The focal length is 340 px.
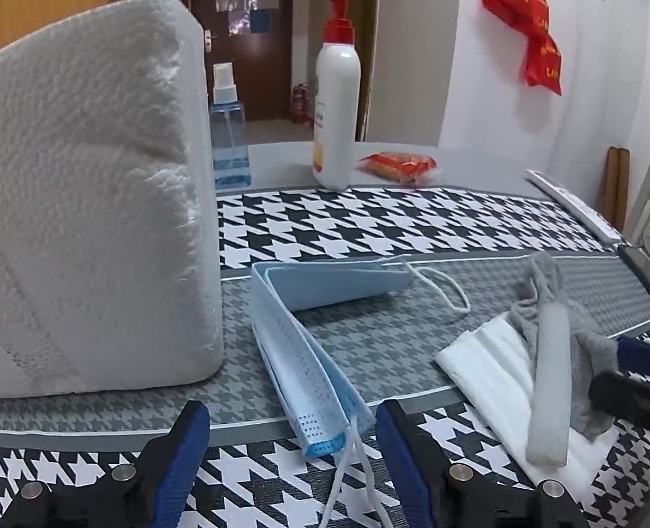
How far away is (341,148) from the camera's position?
30.3 centimetres

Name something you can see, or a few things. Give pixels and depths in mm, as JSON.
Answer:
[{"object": "houndstooth-clothed table", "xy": [398, 228], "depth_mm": 282}]

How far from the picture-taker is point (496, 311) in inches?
8.27

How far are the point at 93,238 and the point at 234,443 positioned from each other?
0.336 ft

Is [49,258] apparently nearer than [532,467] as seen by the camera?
Yes

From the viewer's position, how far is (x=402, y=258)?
247 mm

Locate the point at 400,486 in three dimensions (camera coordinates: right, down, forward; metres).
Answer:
(0.024, 0.064, 0.081)

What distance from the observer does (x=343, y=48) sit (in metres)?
0.258

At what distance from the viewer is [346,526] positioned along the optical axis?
0.102m

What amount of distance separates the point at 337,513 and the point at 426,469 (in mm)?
61

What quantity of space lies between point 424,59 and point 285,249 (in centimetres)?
147.8

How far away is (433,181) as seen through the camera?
379mm

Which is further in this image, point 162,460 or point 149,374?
point 149,374

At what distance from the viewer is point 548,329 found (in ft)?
0.594

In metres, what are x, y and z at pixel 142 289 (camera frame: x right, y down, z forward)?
(-0.064, 0.007, 0.105)

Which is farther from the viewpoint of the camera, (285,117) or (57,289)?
(285,117)

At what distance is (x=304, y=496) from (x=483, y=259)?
0.227 m

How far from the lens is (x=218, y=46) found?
2872mm
